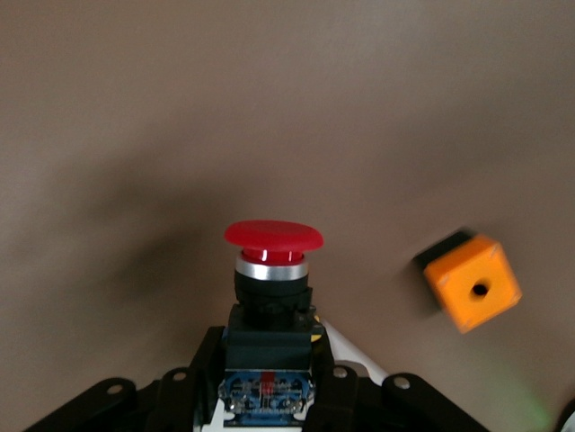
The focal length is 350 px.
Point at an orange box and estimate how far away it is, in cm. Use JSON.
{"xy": [469, 282], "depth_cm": 36.8}
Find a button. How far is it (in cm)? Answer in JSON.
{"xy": [272, 235], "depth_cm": 12.8}
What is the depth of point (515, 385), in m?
0.495
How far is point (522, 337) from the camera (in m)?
0.472
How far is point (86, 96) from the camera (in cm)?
34.0
